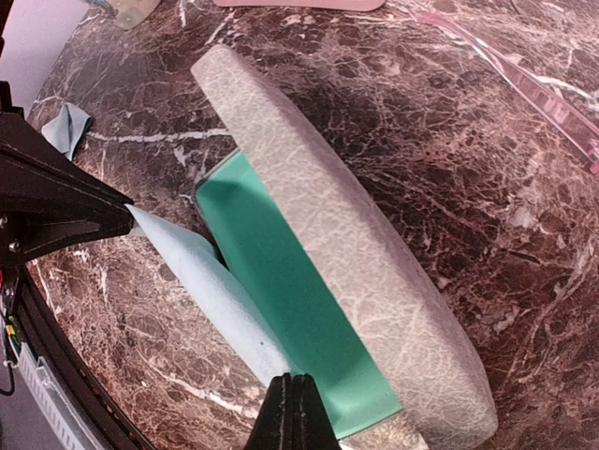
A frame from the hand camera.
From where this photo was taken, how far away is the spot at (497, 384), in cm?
11.8
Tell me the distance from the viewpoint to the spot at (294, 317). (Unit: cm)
16.1
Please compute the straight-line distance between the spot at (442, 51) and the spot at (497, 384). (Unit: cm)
18.4
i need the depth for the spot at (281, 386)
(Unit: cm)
8.3
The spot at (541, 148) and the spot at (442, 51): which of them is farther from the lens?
spot at (442, 51)
